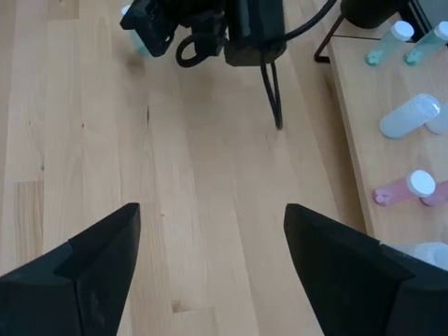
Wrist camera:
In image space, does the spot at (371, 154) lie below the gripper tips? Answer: no
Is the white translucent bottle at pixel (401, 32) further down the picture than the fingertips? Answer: no
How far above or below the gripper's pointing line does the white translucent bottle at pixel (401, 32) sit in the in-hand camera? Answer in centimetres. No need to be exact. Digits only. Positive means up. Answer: 8
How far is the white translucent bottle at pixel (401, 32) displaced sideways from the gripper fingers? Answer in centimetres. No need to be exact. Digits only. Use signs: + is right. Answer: 27
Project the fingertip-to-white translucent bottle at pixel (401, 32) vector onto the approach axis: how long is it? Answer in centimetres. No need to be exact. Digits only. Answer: 33
